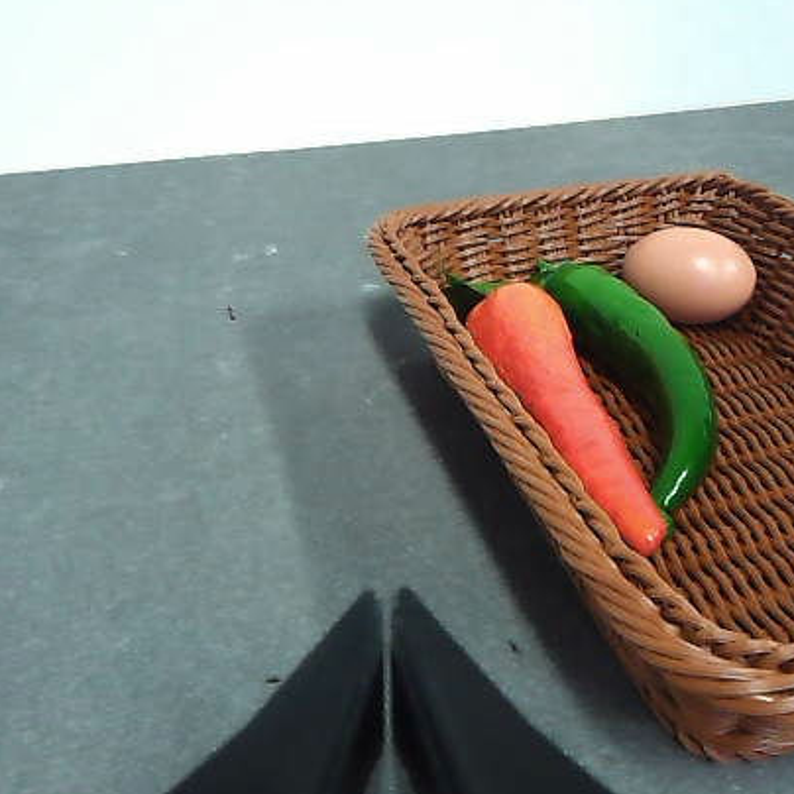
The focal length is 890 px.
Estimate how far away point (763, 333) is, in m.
0.404
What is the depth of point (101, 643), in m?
0.285
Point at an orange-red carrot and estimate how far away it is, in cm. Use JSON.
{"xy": [561, 401], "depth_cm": 31.6}
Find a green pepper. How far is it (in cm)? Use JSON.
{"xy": [649, 362], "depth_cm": 35.0}
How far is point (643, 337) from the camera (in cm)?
35.8
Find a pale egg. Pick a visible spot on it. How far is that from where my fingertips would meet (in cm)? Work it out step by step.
Where the fingertips would meet: pixel (395, 614), depth: about 12.3 cm
Pale egg: pixel (688, 272), depth: about 40.4 cm
Ahead = object depth - fingertip depth = 40.4 - 12.3 = 28.1 cm
Right of the fingertips: about 13.5 cm
Down from the fingertips: about -8.7 cm
Distance = sqrt(ahead^2 + right^2 + down^2) = sqrt(28.1^2 + 13.5^2 + (-8.7)^2) = 32.4 cm
